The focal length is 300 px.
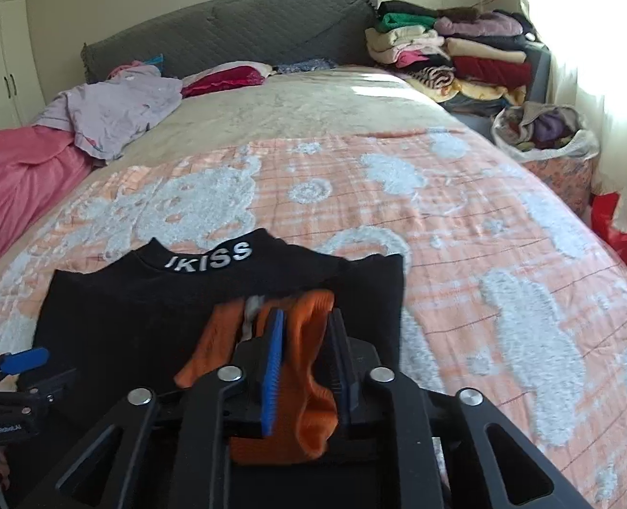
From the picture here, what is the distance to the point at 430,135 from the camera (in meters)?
0.543

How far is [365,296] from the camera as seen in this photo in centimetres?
22.8

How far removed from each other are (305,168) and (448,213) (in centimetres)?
23.7

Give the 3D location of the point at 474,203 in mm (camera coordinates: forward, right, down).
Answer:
(351, 218, -67)

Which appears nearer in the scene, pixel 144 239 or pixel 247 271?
pixel 247 271

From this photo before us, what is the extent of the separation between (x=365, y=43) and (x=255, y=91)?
3.227 ft

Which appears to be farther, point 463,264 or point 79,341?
point 463,264

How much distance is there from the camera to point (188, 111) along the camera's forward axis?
97.3 cm

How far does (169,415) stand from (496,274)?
11.53 inches

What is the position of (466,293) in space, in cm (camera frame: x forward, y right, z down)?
(24.3, 14.0, 3.6)

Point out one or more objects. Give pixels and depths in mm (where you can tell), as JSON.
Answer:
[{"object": "lilac garment", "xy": [114, 107], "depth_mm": 746}, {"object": "orange sleeve cuff", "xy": [311, 389]}]

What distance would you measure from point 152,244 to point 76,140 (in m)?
0.634

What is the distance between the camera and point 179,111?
39.49 inches

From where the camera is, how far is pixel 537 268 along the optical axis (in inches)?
9.82

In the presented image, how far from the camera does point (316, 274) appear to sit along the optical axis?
0.266 metres

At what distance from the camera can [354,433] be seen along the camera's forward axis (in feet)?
0.209

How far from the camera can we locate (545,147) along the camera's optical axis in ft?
3.054

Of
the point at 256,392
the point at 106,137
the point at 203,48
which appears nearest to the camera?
the point at 256,392
